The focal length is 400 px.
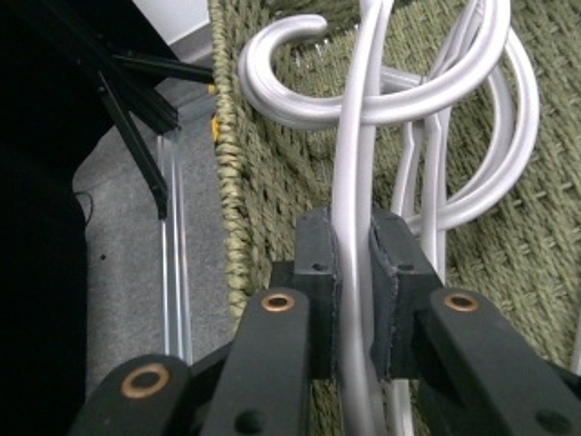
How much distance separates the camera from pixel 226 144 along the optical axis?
13.7cm

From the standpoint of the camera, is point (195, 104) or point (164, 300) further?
point (195, 104)

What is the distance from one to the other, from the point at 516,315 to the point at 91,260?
1.293 m

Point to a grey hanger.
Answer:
[356, 191]

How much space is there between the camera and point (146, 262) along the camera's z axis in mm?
1147

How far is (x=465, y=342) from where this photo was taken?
0.199 feet

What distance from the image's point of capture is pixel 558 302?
0.174 m

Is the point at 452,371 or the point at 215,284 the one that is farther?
the point at 215,284

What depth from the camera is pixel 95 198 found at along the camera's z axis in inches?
53.47

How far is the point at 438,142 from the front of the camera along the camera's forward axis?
192 mm

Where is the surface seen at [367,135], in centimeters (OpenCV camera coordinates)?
(2.3, -2.5, 11.6)

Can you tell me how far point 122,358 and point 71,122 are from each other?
2.318ft

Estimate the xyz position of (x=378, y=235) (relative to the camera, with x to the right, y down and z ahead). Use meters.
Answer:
(0.021, 0.004, 0.093)

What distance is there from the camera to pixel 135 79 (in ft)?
3.842

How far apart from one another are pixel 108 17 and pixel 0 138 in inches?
17.24

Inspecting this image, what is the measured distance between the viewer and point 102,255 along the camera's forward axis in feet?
4.050

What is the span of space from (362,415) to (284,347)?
35mm

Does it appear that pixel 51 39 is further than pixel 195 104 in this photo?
No
